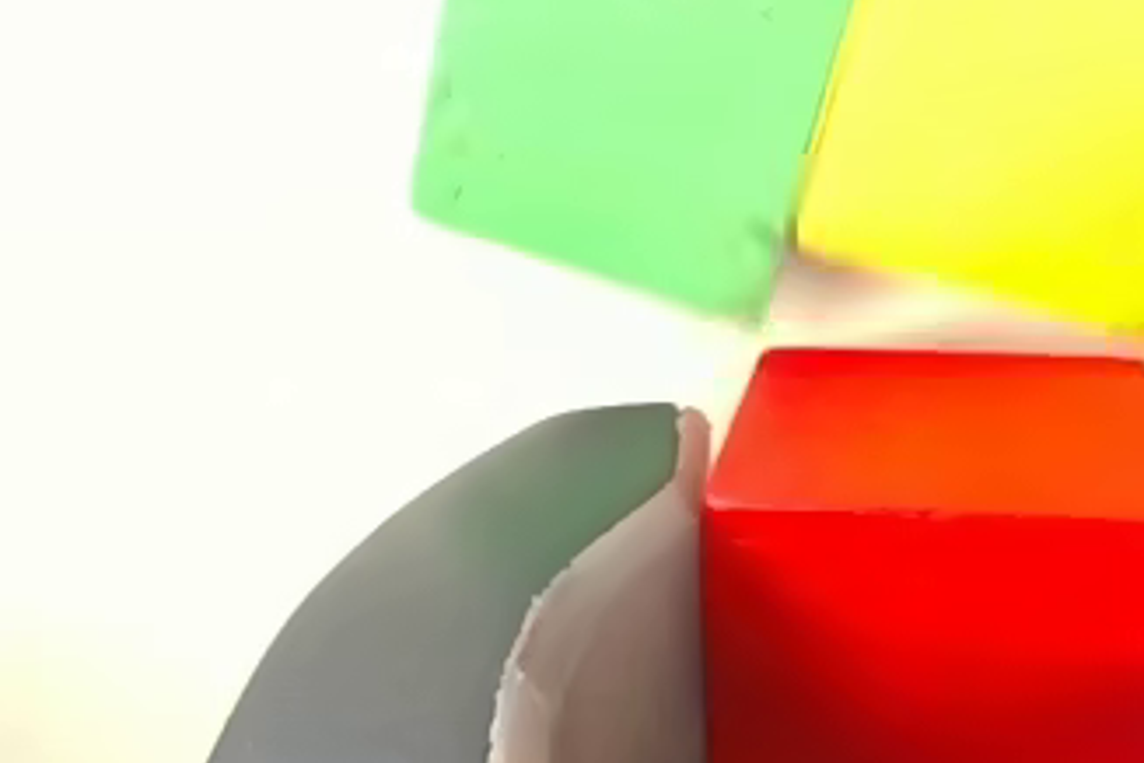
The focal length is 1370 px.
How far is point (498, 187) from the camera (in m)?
0.146
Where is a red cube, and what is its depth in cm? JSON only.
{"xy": [949, 722], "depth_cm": 10.7}
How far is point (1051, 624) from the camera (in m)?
0.103
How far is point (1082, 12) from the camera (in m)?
0.130
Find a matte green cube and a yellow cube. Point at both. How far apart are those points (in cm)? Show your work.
Matte green cube: at (638, 29), depth ~ 13.7 cm
Yellow cube: at (1068, 54), depth ~ 13.1 cm
Offset across the image ~ 4.2 cm
Depth offset = 13.7 - 13.1 = 0.6 cm
Straight-line distance = sqrt(offset across the image**2 + depth offset**2) = sqrt(4.2**2 + 0.6**2) = 4.2 cm
